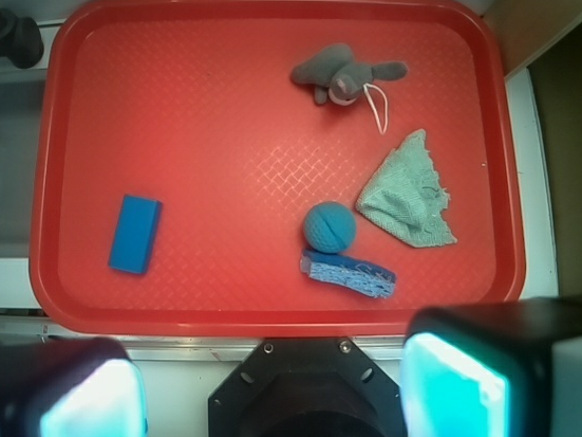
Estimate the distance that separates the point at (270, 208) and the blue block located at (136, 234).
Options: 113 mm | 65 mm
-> 113 mm
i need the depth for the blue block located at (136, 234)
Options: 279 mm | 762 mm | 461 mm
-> 279 mm
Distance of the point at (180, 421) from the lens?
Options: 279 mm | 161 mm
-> 279 mm
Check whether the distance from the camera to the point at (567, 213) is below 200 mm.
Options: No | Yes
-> No
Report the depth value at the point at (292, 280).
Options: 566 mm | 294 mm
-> 294 mm
